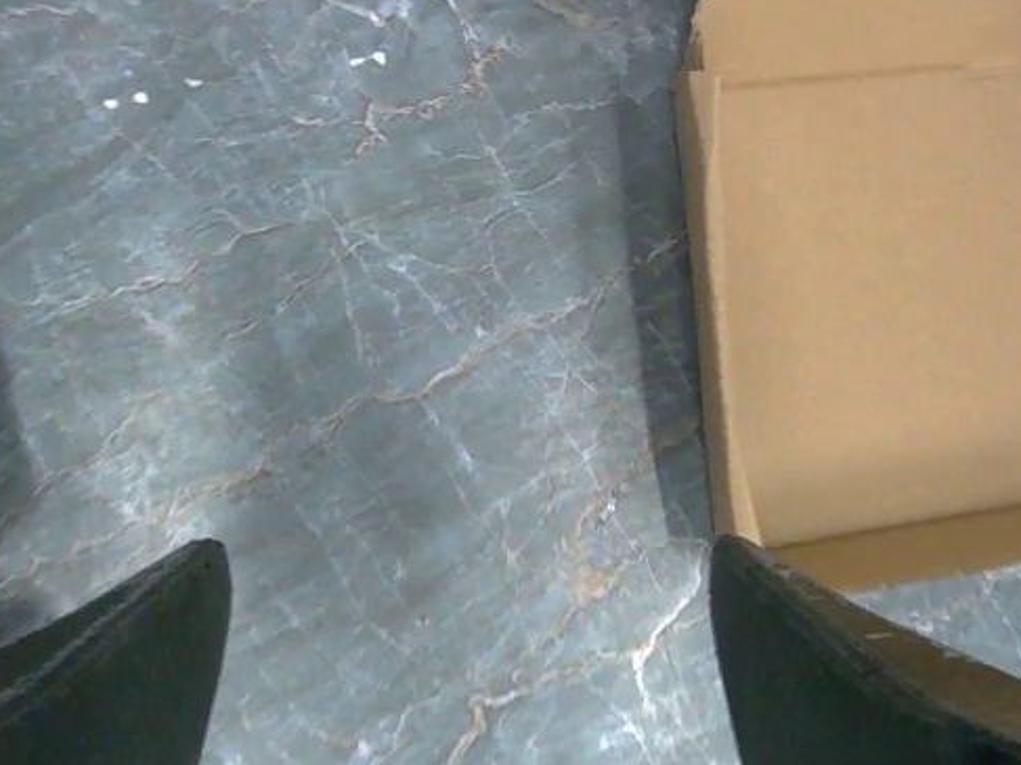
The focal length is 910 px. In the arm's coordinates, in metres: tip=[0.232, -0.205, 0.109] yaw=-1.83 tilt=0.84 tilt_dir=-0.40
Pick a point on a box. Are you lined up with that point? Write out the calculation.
Box: pixel (1015, 133)
Going straight down, the gripper lands at: (412, 498)
Gap right in the picture ≈ 0.179 m
Gap up in the picture ≈ 0.103 m
Picture right, in the arm's axes = (cos(yaw), sin(yaw)) = (cos(-1.83), sin(-1.83)) = (-0.256, -0.967)
Picture up, in the arm's axes = (-sin(yaw), cos(yaw)) = (0.967, -0.256)
Move = gap right · picture right + gap up · picture up = 0.179 · (-0.256, -0.967) + 0.103 · (0.967, -0.256) = (0.054, -0.199) m
Goal = tip + move = (0.232, -0.205) + (0.054, -0.199) = (0.286, -0.404) m
Distance to move = √(0.054² + (-0.199)²) = 0.206 m
Lined up (within 0.02 m)? 0.206 ≥ 0.02, so no
